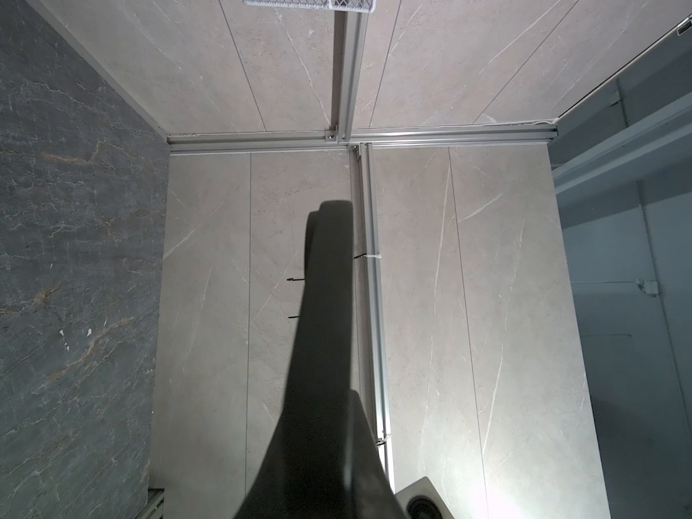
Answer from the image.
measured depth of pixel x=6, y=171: 29 cm.
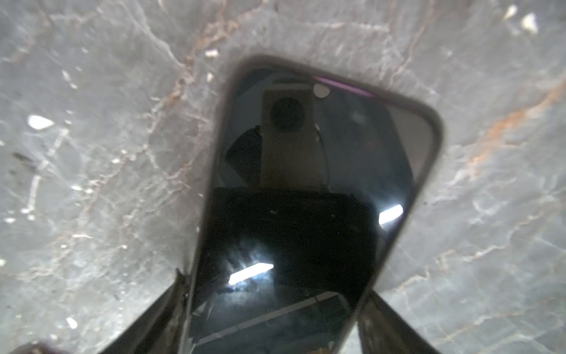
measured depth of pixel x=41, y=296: 11 cm.
